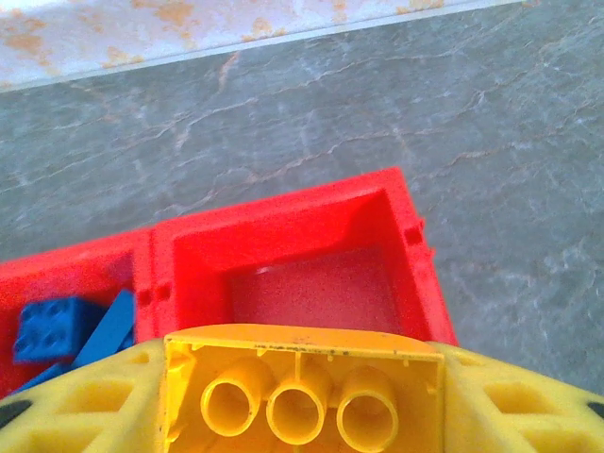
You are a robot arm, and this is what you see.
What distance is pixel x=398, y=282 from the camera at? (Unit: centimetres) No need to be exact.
From where the picture was taken, pixel x=398, y=282 is about 19 centimetres away.
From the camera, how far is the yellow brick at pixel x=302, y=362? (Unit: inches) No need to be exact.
Relative to the camera, the yellow brick at pixel x=302, y=362 sits at a depth of 3 inches.
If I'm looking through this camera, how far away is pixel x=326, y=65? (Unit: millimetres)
Pixel x=326, y=65 appears at a camera distance of 300 millimetres.
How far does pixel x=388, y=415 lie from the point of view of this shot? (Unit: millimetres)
The estimated depth of pixel x=388, y=415 from the camera is 75 millimetres.
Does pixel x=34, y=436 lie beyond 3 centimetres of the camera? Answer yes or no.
Yes.
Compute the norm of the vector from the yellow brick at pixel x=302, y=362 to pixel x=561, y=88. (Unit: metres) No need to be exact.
The distance separating the yellow brick at pixel x=302, y=362 and pixel x=561, y=88 is roughly 0.29 metres.
